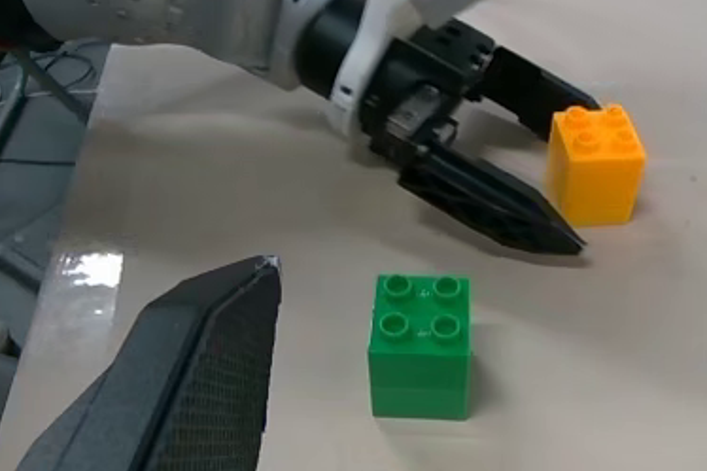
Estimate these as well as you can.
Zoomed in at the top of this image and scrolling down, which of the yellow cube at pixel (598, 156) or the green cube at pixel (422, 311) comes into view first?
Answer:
The yellow cube
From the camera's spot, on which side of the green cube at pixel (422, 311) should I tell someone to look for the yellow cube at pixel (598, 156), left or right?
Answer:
Right
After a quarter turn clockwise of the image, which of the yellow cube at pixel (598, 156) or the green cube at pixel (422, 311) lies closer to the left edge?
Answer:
The green cube
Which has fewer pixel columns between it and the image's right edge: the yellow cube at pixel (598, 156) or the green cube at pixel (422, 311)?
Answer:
The yellow cube
